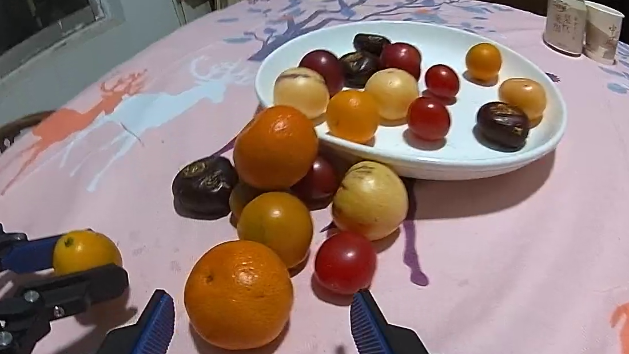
How far should the jaws open to grab the red tomato seen at column 345, row 259? (Unit: metres) Number only.
Answer:
0.027
